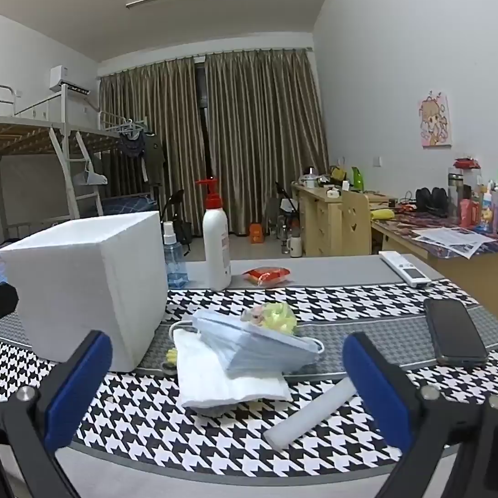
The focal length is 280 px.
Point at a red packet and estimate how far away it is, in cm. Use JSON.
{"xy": [267, 275], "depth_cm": 50.9}
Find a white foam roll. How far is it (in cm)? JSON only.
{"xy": [311, 417], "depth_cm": 20.8}
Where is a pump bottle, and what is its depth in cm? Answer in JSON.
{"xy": [217, 243], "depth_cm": 48.8}
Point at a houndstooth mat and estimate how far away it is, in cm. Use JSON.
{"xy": [153, 426], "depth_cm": 22.0}
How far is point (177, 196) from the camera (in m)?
3.030
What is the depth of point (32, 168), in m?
2.502
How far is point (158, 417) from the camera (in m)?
0.231
